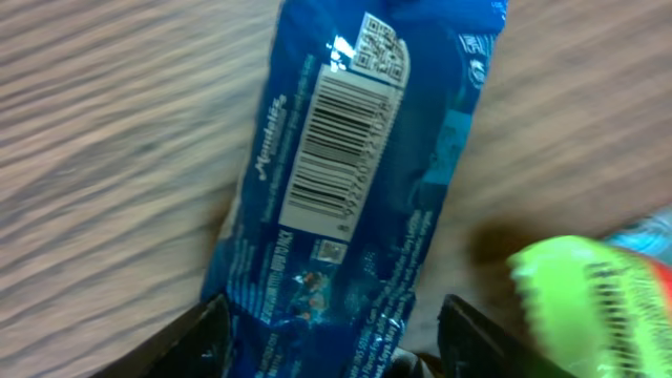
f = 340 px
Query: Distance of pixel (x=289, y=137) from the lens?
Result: 0.074 m
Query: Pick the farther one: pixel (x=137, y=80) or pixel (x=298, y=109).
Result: pixel (x=137, y=80)
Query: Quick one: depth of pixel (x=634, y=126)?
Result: 0.102 m
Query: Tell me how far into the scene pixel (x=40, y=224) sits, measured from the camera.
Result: 0.107 m
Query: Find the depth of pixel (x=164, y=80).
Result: 0.100 m
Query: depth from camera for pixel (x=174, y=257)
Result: 0.109 m
